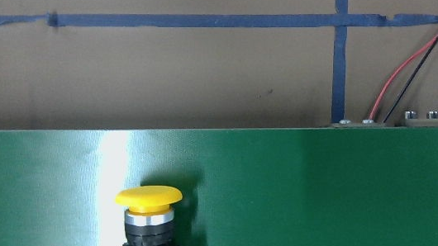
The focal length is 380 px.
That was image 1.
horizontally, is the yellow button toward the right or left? Left
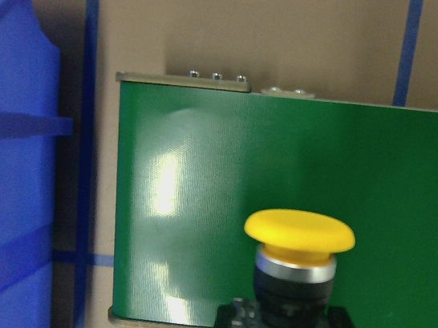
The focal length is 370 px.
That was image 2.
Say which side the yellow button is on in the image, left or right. Right
